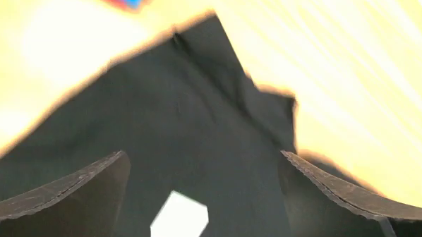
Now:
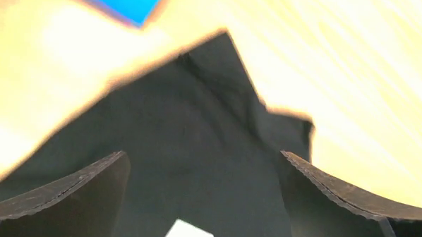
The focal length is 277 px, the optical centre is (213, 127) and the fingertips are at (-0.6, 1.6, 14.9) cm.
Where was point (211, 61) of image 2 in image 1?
[201, 42]
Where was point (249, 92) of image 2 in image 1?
[237, 70]
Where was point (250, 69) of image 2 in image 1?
[236, 50]
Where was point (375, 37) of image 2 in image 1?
[349, 23]
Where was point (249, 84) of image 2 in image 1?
[237, 64]
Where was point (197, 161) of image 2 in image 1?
[190, 135]
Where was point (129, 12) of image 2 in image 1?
out of view
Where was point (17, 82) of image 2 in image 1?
[18, 58]
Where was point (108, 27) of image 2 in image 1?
[104, 9]
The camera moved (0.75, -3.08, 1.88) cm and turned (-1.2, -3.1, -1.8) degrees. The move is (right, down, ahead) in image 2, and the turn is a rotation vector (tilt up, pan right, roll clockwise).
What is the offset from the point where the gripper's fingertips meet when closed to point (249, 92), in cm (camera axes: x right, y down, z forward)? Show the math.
Match in image 1: (237, 70)
Lens distortion: small
With the camera's turn undone = (237, 70) rotated by (1.2, 3.1, 1.8) degrees = (254, 65)
Disparity in y = 65 − 92 = -27 px
Pixels from centre = 65 − 127 = -62 px
Depth = (focal length × move down − pixels from centre × move ahead) ÷ disparity = (277 × (-3.08) − (-62) × 1.88) ÷ (-27) = (-853.16 − (-116.56)) ÷ (-27) = -736.6 ÷ (-27) = 27.3 cm
Right of the camera = (x − centre x) × depth ÷ focal length = (249 − 213) × 27.3 ÷ 277 = 3.5 cm
Down from the camera = (y − centre y) × depth ÷ focal length = (92 − 127) × 27.3 ÷ 277 = -3.4 cm
From the fingertips = (right, down, depth) − fingertips = (3.5, -3.4, 27.3) − (-0.6, 1.6, 14.9) = (4.1, -5.0, 12.4) cm
If I closed now, would that point be between the fingertips? no
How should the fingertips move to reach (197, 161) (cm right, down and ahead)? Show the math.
Match in image 1: (190, 135)
Lens distortion: small
With the camera's turn undone = (190, 135) rotated by (1.2, 3.1, 1.8) degrees = (205, 129)
Disparity in y = 129 − 161 = -32 px
Pixels from centre = 129 − 127 = 2 px
Depth = (focal length × move down − pixels from centre × move ahead) ÷ disparity = (277 × (-3.08) − 2 × 1.88) ÷ (-32) = (-853.16 − 3.76) ÷ (-32) = -856.92 ÷ (-32) = 26.8 cm
Right of the camera = (x − centre x) × depth ÷ focal length = (197 − 213) × 26.8 ÷ 277 = -1.5 cm
Down from the camera = (y − centre y) × depth ÷ focal length = (161 − 127) × 26.8 ÷ 277 = 3.3 cm
From the fingertips = (right, down, depth) − fingertips = (-1.5, 3.3, 26.8) − (-0.6, 1.6, 14.9) = (-0.9, 1.7, 11.9) cm
If I closed now, would that point be between the fingertips? no
